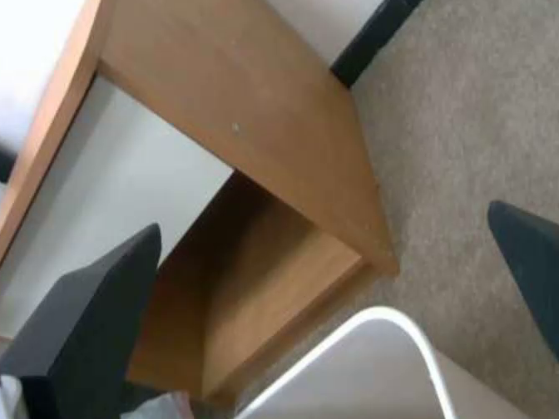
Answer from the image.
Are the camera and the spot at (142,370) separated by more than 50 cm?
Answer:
Yes
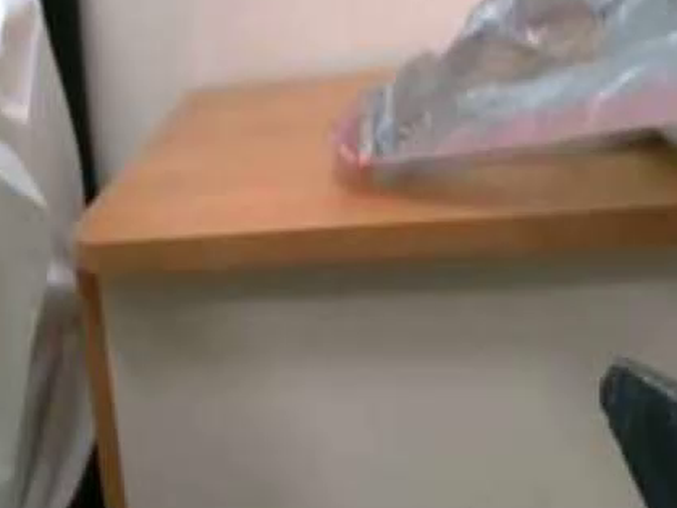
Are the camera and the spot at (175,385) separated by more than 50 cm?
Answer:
No
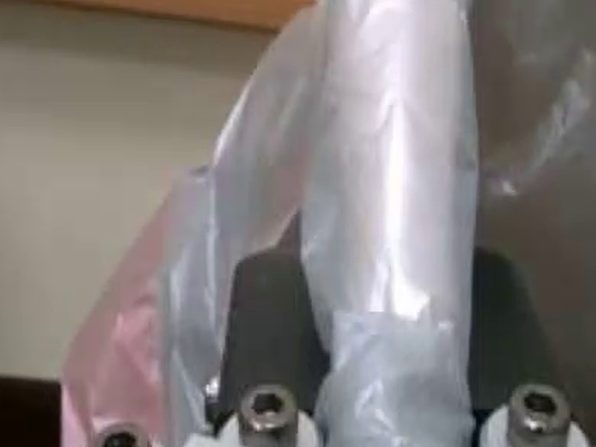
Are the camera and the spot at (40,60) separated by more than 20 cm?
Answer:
Yes
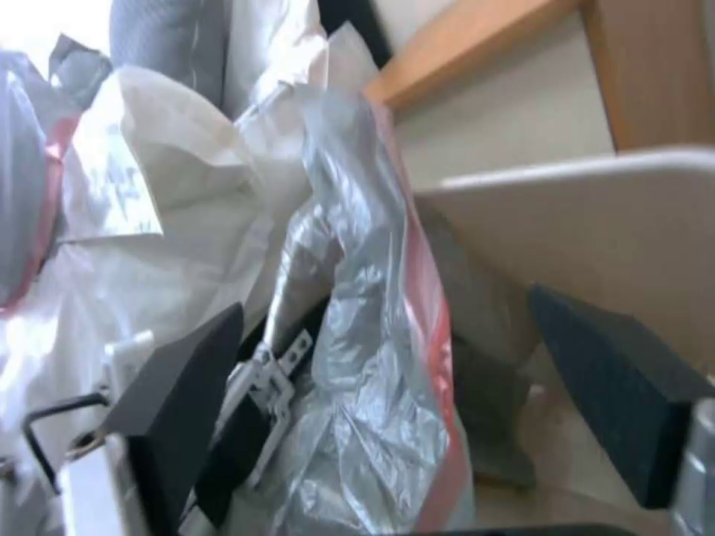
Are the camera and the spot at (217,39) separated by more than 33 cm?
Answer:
Yes
